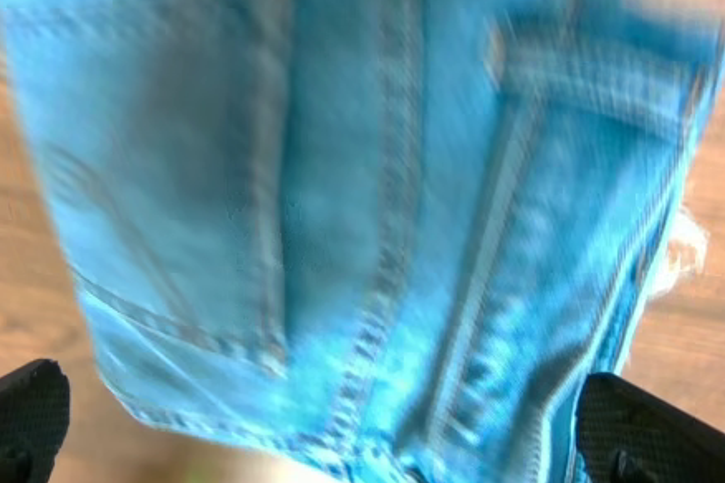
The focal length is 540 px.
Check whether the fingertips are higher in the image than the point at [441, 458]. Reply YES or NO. YES.
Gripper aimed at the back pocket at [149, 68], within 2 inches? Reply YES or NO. NO.
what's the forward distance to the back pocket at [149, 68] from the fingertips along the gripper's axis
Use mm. About 155 millimeters.
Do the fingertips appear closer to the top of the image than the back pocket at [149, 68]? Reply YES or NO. NO.
